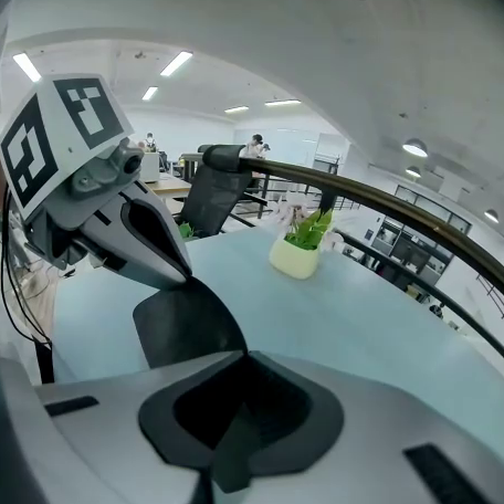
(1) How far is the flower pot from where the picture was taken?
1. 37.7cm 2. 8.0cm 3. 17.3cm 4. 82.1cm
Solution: 1
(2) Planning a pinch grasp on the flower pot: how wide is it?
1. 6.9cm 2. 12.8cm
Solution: 1
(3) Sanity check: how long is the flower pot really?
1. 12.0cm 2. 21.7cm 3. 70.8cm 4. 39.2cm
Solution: 1
